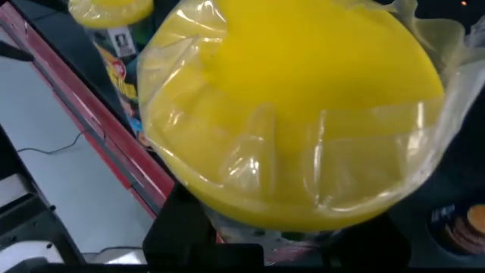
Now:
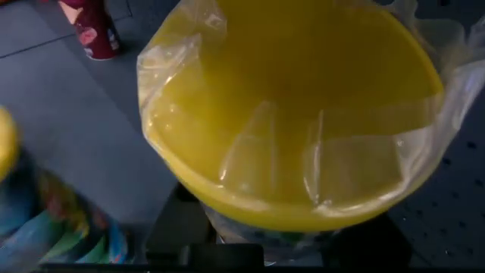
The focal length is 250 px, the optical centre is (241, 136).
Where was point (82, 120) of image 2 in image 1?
hidden
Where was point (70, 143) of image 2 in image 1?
hidden
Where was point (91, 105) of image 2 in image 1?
hidden
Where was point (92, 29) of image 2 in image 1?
out of view
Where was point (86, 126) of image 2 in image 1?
hidden
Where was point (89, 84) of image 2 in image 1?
hidden
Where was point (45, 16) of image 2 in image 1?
out of view
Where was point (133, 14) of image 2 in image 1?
out of view
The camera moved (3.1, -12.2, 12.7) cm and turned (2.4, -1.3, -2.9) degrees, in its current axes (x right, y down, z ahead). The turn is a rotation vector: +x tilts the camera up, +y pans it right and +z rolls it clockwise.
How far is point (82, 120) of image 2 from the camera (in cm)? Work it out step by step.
In image 1: hidden, so can't triangulate
Depth ~ 37.2 cm
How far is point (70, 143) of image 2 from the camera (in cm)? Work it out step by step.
In image 1: hidden, so can't triangulate
Depth ~ 34.6 cm
